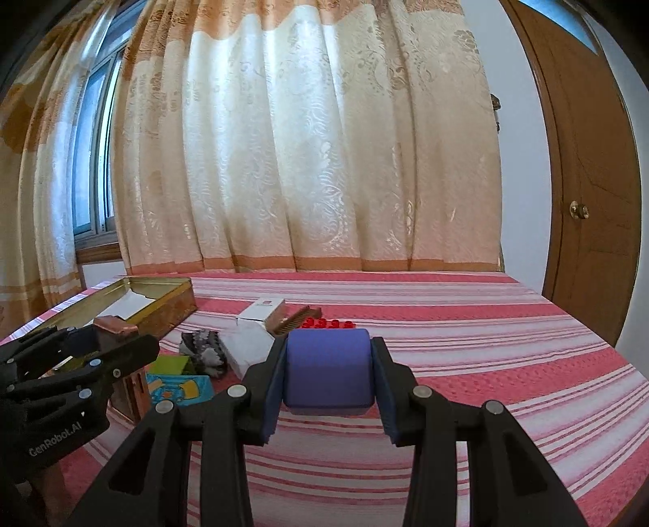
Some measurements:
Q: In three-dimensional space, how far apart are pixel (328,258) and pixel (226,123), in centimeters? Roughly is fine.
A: approx 43 centimetres
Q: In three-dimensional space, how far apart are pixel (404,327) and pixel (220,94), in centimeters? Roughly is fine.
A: I'd say 69 centimetres.
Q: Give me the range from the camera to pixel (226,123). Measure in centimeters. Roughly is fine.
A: Around 50 centimetres.
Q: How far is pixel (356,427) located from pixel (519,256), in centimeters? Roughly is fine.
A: It's about 70 centimetres.
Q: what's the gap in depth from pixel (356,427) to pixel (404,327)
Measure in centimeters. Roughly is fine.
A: I'd say 15 centimetres.
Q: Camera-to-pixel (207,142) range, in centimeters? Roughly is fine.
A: Somewhere near 49 centimetres.
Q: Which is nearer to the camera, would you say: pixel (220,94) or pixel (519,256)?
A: Pixel (220,94), I think.
